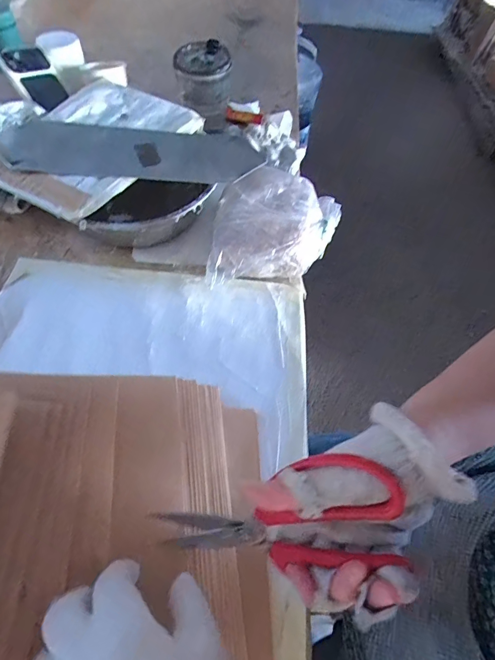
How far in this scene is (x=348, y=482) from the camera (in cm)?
23.9

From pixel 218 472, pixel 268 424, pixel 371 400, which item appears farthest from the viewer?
pixel 371 400

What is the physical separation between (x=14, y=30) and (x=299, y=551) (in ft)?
3.10

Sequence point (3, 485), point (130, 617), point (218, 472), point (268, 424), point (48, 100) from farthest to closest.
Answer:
point (48, 100) → point (268, 424) → point (218, 472) → point (3, 485) → point (130, 617)

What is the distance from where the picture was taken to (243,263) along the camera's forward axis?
47.8 centimetres

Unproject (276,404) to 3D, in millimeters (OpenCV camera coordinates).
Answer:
(30, 79, 416)

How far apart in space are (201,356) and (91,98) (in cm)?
41.2

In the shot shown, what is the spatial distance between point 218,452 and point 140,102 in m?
0.49

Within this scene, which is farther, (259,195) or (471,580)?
(259,195)

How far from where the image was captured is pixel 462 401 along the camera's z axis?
279mm

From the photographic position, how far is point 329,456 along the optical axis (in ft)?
0.80

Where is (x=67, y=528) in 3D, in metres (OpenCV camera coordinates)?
(-0.133, 0.147, 0.291)

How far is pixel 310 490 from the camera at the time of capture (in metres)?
0.24

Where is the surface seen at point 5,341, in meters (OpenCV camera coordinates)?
(-0.275, 0.013, 0.445)

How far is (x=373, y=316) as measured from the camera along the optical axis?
4.672 feet

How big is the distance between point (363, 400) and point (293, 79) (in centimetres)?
103.9

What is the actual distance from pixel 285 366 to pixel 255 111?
51.0 centimetres

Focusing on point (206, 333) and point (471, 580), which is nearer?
point (471, 580)

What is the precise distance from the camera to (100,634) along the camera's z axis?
0.22m

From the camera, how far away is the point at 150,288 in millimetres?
493

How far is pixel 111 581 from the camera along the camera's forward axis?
0.832 ft

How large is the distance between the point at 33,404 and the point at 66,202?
0.26 meters
